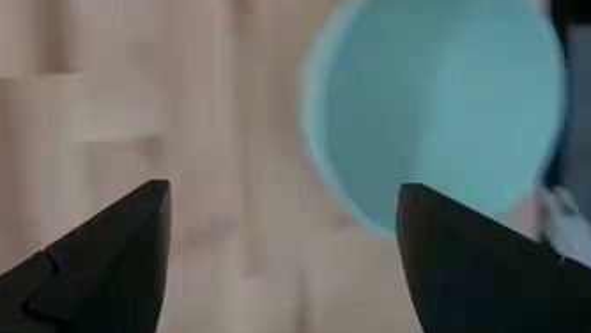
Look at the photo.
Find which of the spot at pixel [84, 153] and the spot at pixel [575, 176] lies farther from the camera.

spot at pixel [575, 176]

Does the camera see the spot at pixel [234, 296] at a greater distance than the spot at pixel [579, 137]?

Nope

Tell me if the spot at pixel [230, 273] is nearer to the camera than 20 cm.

Nope

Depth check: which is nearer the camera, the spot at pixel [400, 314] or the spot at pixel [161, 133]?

spot at pixel [161, 133]

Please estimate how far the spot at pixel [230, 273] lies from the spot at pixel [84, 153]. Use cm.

12.0

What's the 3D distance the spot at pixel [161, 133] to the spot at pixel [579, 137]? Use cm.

31.6

